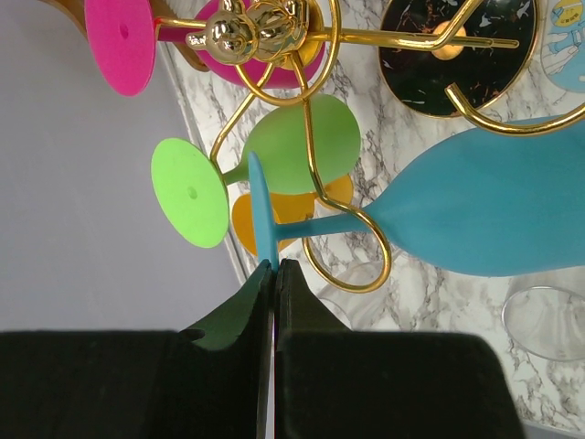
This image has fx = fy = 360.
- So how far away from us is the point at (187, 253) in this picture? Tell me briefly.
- About 0.706 meters from the camera.
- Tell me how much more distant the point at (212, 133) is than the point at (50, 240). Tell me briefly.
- My estimate is 0.130 meters.
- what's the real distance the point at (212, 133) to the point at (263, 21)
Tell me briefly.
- Close to 0.545 meters.
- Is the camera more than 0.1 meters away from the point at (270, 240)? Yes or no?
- Yes.
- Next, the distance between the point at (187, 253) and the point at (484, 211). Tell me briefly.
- My estimate is 0.629 meters.
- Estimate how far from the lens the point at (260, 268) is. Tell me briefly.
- It's roughly 0.132 meters from the lens.
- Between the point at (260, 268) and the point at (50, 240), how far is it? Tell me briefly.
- The distance is about 0.542 meters.
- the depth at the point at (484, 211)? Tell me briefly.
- 0.155 meters or so.
